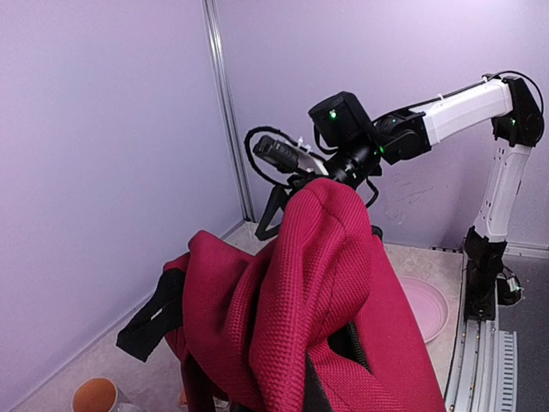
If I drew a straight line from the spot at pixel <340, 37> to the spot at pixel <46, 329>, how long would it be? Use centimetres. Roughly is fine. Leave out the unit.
100
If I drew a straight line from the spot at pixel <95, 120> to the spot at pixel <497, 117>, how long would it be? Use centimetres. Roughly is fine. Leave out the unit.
82
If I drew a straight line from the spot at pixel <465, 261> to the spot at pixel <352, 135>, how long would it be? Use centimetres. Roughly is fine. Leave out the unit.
52
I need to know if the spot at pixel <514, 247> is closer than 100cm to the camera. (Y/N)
Y
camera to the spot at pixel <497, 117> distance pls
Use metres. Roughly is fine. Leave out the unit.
0.41
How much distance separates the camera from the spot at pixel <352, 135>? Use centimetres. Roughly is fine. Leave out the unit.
40
